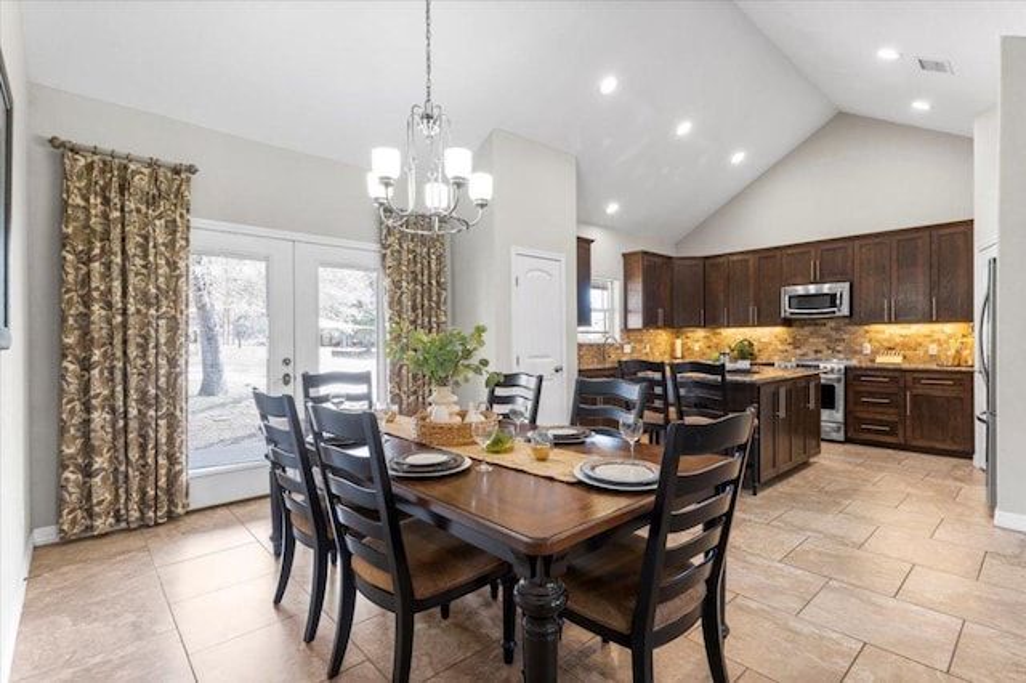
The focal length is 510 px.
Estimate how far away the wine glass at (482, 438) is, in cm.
207.0
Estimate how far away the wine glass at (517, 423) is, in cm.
240.8
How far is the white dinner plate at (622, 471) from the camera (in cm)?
177.1
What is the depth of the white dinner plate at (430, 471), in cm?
180.2
